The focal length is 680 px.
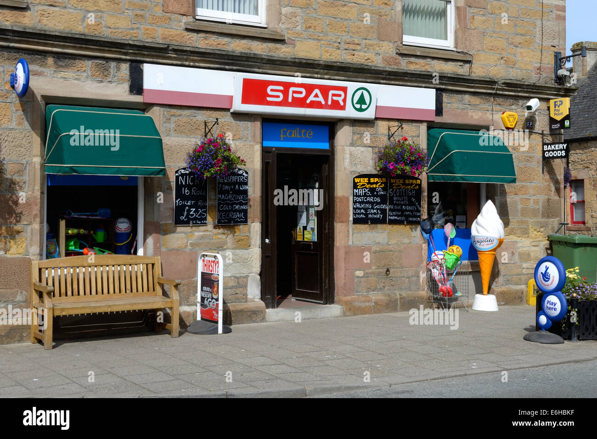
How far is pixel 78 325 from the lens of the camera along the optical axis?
31.0 feet

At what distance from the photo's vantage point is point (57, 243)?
9805mm

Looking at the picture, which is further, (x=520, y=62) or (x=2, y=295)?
(x=520, y=62)

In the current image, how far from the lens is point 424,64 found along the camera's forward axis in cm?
1228

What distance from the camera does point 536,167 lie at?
13.6 m

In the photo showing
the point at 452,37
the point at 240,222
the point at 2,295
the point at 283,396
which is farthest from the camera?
the point at 452,37

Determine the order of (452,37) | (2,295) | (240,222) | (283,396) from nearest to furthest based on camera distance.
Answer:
(283,396) → (2,295) → (240,222) → (452,37)

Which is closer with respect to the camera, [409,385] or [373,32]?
[409,385]

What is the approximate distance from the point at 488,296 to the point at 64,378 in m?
8.03

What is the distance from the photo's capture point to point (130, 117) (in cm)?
962

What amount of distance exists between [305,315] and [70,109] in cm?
487

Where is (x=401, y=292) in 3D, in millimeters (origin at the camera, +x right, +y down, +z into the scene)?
(1840, 1307, 12102)

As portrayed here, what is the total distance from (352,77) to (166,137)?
3.46 m

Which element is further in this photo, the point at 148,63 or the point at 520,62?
the point at 520,62

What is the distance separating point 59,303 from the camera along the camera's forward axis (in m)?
8.65

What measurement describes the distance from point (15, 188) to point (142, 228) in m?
1.90

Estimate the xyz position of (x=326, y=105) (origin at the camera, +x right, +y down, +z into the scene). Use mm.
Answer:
(472, -1909, 11344)

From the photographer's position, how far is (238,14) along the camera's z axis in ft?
36.0

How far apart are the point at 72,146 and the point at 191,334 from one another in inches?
120

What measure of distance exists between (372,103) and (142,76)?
3981 mm

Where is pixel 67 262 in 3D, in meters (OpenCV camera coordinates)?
(-3.13, 0.58, 9.17)

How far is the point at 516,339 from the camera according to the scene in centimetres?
941

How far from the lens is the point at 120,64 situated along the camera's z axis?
386 inches
